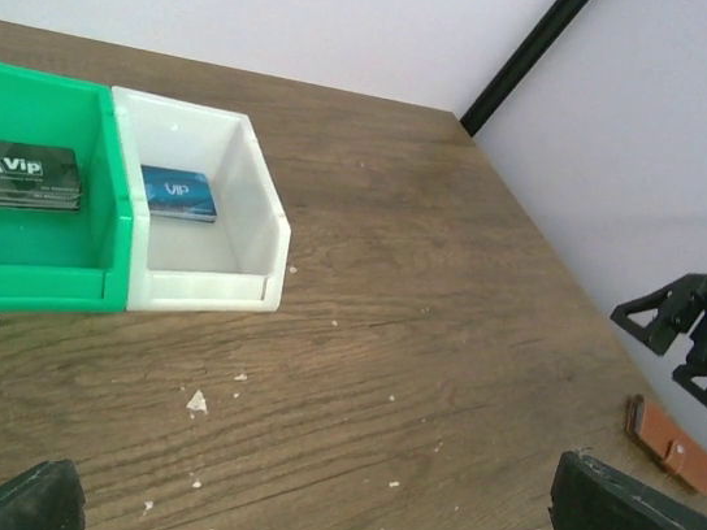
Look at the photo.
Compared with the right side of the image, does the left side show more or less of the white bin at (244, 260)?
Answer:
More
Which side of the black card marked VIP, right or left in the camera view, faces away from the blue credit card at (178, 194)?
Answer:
Left
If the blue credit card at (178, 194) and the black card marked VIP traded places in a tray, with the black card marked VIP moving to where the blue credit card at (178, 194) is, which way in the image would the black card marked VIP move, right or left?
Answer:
Right
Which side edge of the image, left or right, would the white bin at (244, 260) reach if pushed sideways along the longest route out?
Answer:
Right
